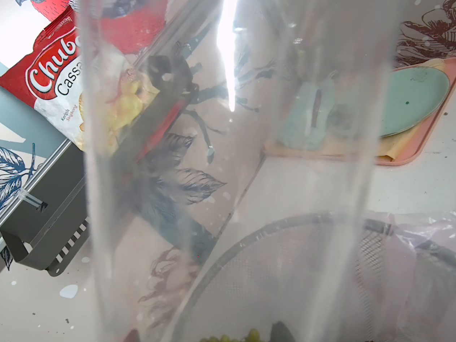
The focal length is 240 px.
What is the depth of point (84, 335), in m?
0.55
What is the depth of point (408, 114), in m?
0.49
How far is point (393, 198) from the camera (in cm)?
43.3
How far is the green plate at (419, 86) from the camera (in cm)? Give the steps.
Physical size ≈ 10.1 cm
Opposite edges: (387, 98), (438, 107)
Size in the image = √((438 − 387)² + (107 − 98)²) = 52 px
Depth = focal length × physical size / size in the image = 240 × 10.1 / 52 = 46.6 cm
